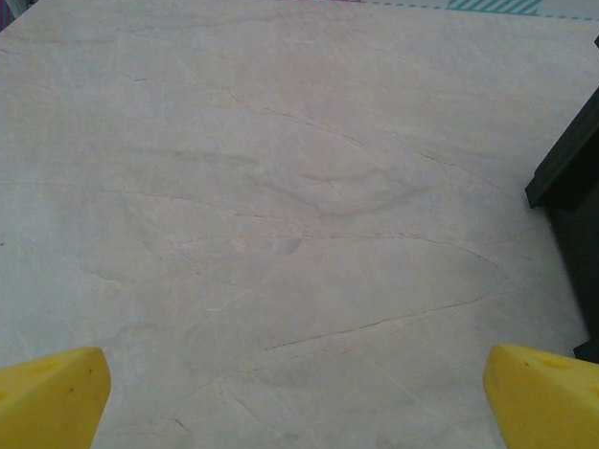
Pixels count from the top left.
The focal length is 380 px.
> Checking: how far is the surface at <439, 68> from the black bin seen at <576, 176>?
5.9 in
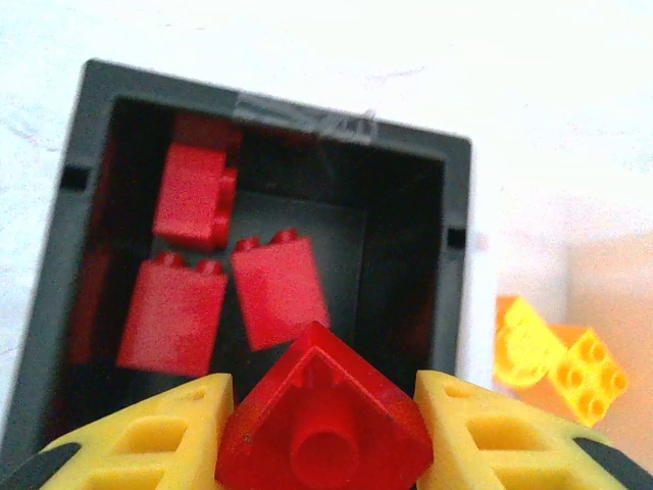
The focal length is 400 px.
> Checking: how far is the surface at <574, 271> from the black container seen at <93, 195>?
9.2 in
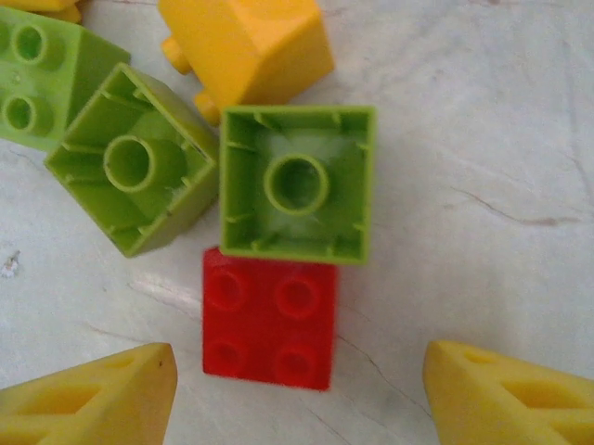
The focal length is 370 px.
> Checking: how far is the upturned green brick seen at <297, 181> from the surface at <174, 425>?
3.5 in
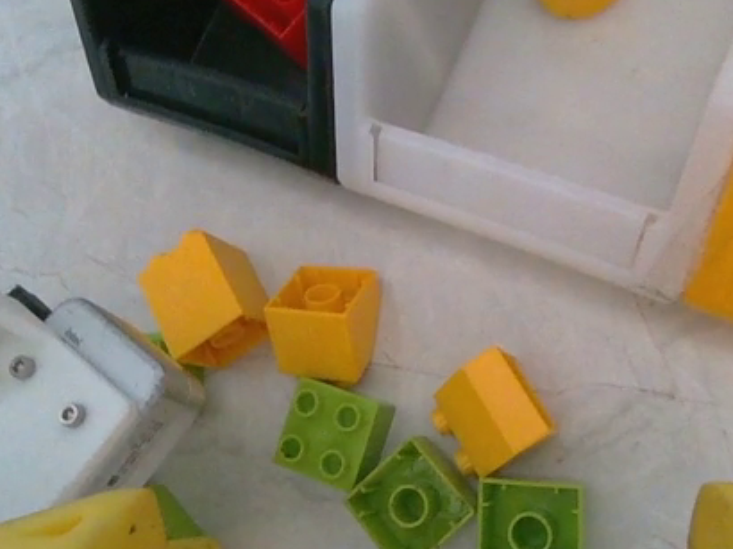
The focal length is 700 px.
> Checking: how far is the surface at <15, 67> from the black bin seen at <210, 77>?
6.4 in
